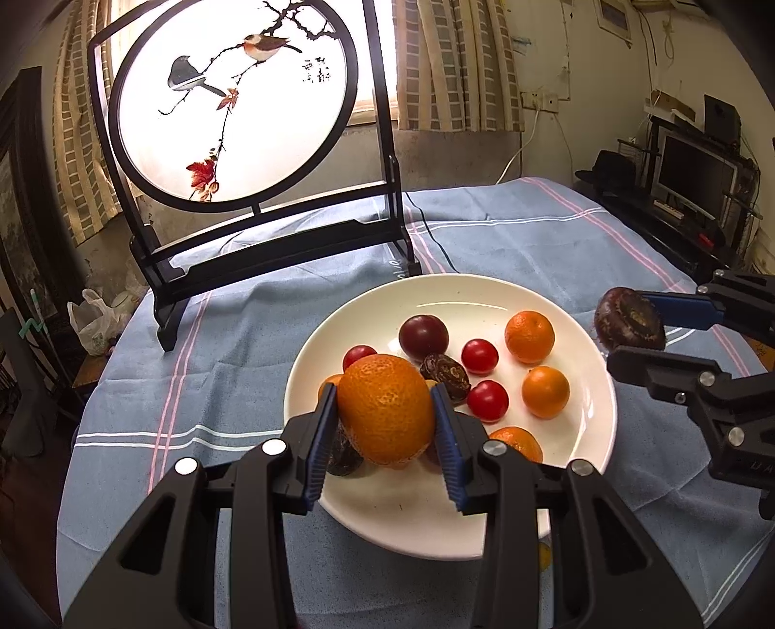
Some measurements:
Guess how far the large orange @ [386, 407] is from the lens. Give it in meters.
0.097 m
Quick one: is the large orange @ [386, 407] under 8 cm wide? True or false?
true
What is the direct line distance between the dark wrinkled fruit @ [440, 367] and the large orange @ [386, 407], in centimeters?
12.0 cm
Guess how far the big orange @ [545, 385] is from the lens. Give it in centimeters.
18.4 cm
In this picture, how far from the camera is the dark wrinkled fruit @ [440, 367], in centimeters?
21.0 cm
